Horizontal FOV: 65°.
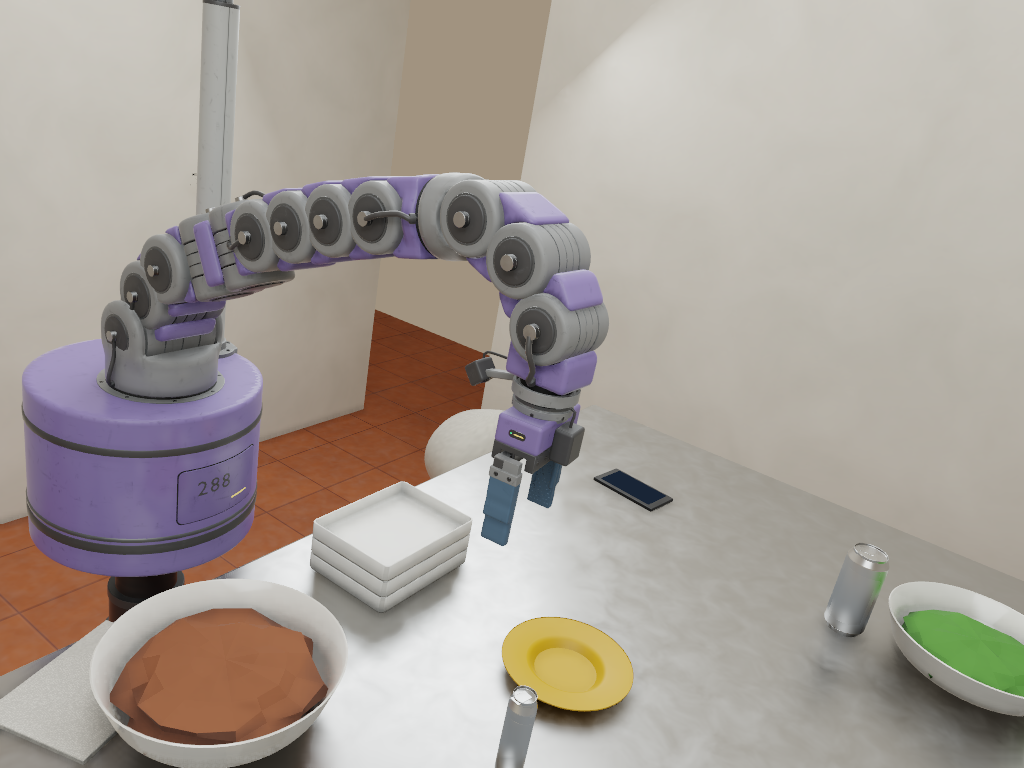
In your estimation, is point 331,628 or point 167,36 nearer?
point 331,628

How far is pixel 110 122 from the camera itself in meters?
2.562

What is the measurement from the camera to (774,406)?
8.585 feet

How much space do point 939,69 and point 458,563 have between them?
188.2 cm

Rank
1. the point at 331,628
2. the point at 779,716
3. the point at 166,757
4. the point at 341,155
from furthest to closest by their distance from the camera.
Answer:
the point at 341,155, the point at 779,716, the point at 331,628, the point at 166,757

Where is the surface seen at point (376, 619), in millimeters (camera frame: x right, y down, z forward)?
(-210, 365, 1234)

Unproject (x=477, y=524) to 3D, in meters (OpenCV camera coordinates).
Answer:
(-0.067, 0.272, 1.543)

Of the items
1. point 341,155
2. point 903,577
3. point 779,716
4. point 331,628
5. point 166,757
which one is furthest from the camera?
point 341,155

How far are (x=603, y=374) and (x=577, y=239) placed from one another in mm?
2204

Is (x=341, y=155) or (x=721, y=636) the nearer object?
(x=721, y=636)

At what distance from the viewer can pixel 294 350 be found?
3.567 m

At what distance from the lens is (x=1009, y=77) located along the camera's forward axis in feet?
6.831

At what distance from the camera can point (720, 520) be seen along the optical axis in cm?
173.0

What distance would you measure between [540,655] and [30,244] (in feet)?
7.149

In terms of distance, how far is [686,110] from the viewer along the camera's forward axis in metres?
2.584

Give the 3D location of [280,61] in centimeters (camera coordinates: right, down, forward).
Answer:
(-87.1, -121.3, 299.7)

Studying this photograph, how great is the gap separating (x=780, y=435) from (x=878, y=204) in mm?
778

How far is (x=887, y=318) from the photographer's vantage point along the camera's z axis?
236.8 centimetres

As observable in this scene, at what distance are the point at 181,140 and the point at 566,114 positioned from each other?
53.26 inches

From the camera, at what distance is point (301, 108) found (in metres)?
3.149

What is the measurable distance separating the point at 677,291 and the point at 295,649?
200.0 cm

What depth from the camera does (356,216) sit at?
33.49 inches

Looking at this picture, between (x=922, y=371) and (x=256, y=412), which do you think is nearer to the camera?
(x=256, y=412)
